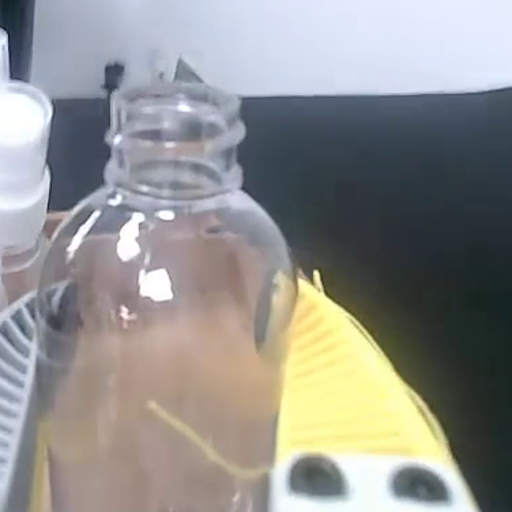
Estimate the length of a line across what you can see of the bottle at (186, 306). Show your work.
True size ≈ 4.2 cm
Endpoints: (37, 306), (293, 306)
Size in pixels = 293 - 37 = 256 px
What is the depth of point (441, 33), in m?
0.822
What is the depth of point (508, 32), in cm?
75.0
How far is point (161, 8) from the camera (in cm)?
126.0
